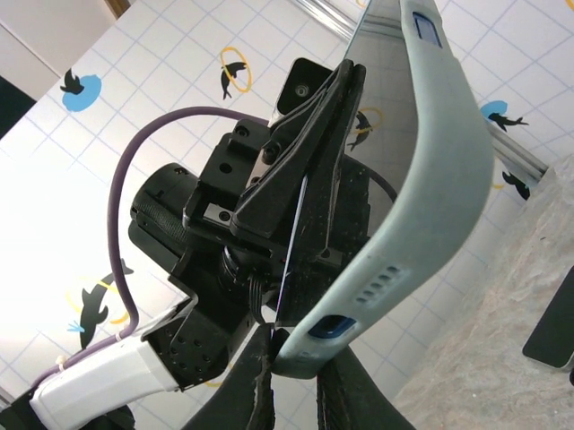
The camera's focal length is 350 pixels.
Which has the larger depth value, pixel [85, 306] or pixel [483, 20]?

pixel [85, 306]

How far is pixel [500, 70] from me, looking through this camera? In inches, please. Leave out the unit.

25.5

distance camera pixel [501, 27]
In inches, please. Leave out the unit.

22.9

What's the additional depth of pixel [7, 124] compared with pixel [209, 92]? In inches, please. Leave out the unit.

46.1

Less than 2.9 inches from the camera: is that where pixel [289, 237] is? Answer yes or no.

No

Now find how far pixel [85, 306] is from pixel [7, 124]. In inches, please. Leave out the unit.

72.8

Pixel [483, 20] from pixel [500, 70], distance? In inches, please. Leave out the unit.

4.1

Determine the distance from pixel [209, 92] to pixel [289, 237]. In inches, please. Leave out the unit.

27.1

